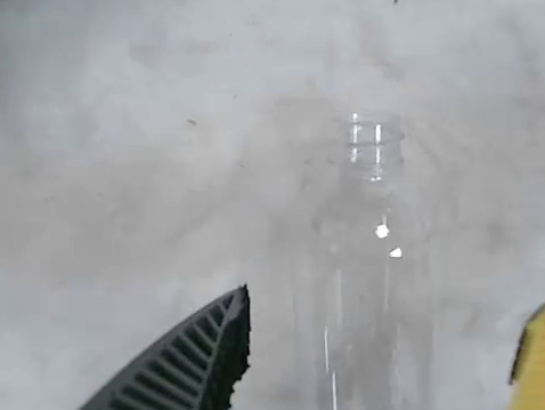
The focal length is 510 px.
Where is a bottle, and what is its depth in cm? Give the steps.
Pixel: (363, 292)
Endpoints: (295, 306), (430, 302)
Apparent size = sqrt((430 - 295)^2 + (306 - 302)^2) = 135 px
Real size: about 4.7 cm
Distance from the camera = focal length * real size / apparent size = 510 * 4.7 / 135 = 17.8 cm
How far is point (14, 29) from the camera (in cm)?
15.9
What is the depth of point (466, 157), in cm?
16.1
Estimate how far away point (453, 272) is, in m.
0.174
